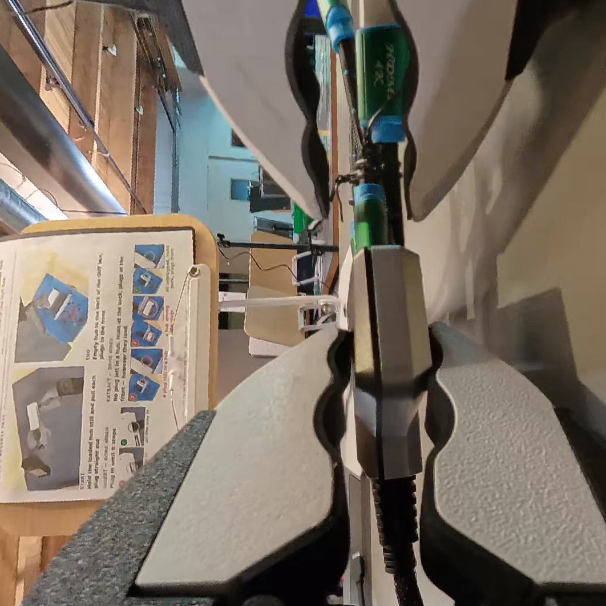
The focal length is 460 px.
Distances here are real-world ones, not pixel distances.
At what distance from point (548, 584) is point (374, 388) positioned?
0.056 metres

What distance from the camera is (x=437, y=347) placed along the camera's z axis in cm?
11.1

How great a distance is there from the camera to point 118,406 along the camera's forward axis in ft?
1.670

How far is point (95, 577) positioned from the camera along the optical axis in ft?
0.214

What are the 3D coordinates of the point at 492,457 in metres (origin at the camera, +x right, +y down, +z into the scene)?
(0.034, 0.028, 0.074)

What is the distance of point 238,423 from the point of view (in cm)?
9.2

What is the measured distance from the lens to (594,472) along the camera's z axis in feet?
0.224

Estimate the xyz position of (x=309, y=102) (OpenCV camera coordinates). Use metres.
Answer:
(0.004, -0.050, 0.128)

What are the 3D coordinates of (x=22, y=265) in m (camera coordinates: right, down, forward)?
(-0.296, -0.033, 0.579)

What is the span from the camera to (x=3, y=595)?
3.905m

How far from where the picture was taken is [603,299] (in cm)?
9.3

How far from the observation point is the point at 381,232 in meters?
0.150

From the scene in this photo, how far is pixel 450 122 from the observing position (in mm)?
120
